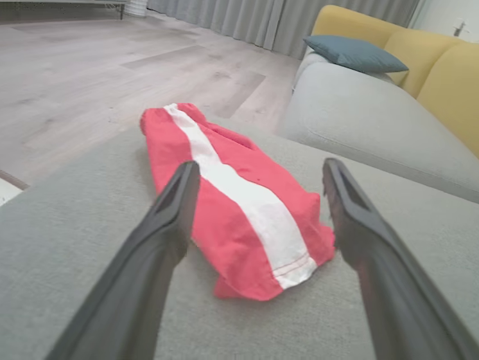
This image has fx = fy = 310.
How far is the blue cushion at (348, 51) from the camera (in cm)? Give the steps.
Physical size ≈ 62.1 cm
Edges: (307, 38), (405, 70)
Size in pixels = √((405 − 307)² + (70 − 38)²) = 103 px
Depth = focal length × physical size / size in pixels = 310 × 62.1 / 103 = 186.9 cm
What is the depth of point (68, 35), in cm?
201.4
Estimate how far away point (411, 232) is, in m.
0.37
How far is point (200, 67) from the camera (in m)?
2.20
